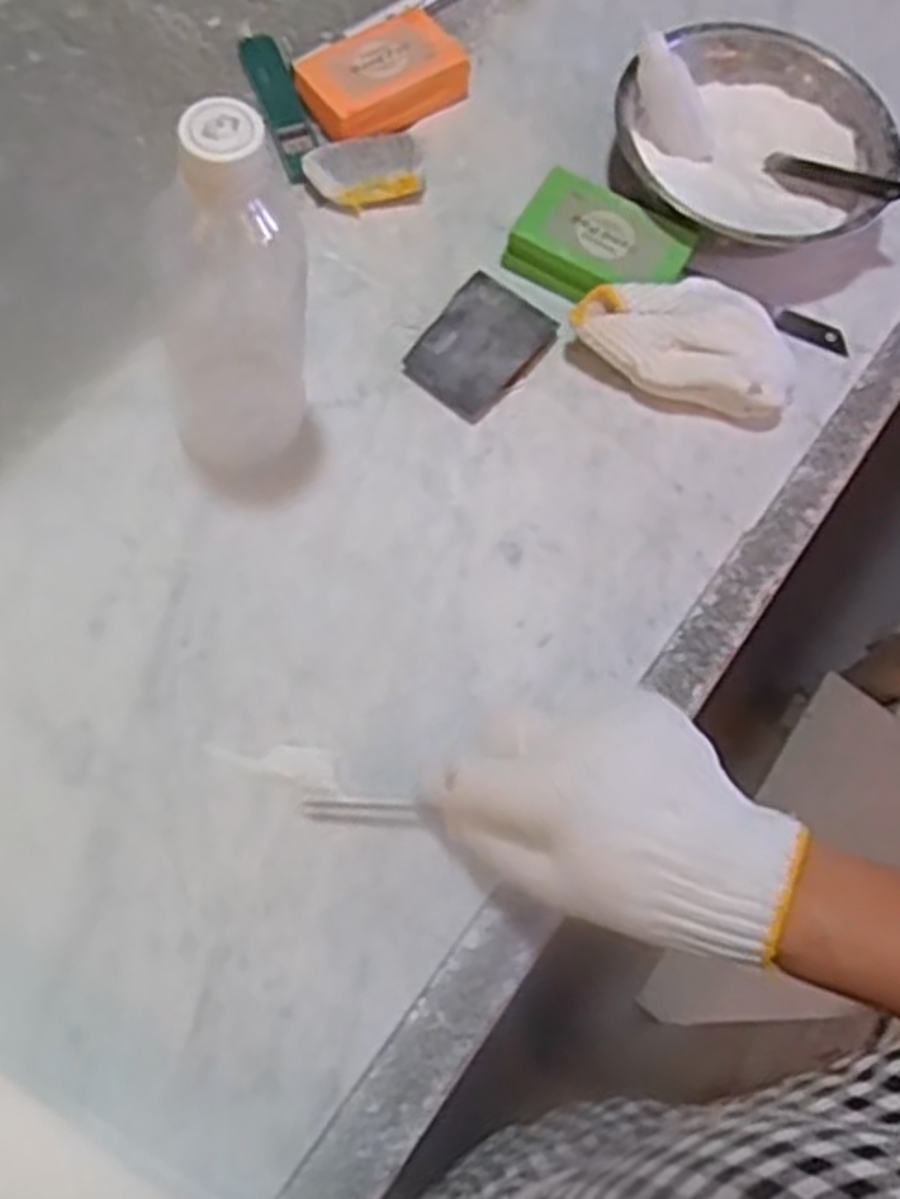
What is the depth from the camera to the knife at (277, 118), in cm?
64.4
